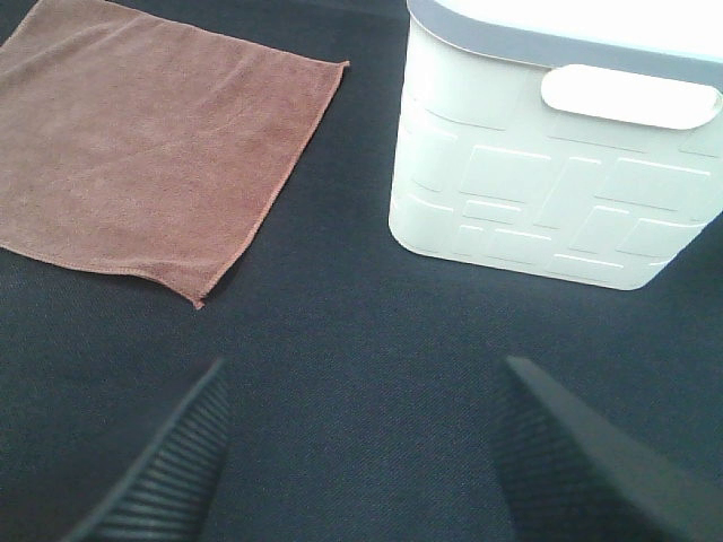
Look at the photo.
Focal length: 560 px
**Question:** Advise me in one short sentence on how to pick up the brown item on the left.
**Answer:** Pinch it gently by a corner or edge and lift it slowly.

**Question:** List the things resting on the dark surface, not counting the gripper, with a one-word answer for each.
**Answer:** cloth, bin

**Question:** What distance separates pixel (x=315, y=431) from the camera?
**Answer:** 14.0 inches

**Question:** What is the depth value of pixel (x=555, y=479)?
**Answer:** 3.6 inches

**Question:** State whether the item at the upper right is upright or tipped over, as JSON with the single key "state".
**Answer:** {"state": "upright"}

**Question:** is pixel (x=479, y=17) closer than 22 inches to the camera
**Answer:** yes

